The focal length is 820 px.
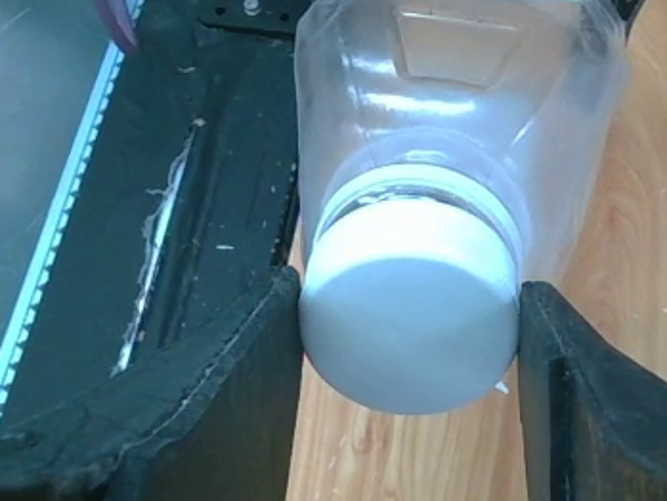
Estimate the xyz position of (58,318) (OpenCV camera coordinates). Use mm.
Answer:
(-140, 34, 450)

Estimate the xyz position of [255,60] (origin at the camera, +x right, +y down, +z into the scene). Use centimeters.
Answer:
(-4.5, -11.4, 49.6)

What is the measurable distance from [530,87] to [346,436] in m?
0.277

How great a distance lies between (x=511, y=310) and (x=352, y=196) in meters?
0.035

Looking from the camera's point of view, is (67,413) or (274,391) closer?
(67,413)

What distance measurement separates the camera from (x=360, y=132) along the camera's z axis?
0.541 feet

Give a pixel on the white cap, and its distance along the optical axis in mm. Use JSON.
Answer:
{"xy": [409, 297], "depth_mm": 136}

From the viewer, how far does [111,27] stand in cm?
49.4

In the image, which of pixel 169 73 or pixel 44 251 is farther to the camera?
pixel 169 73

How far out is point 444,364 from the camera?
0.142m

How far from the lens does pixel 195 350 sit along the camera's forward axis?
0.365 ft

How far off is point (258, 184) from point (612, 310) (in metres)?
0.205

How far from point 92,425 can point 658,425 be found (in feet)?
0.184

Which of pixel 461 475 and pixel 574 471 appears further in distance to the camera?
pixel 461 475

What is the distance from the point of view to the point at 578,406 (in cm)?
8.7

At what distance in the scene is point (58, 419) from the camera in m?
0.090

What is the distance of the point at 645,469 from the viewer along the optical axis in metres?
0.061

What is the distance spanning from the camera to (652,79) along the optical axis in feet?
1.528
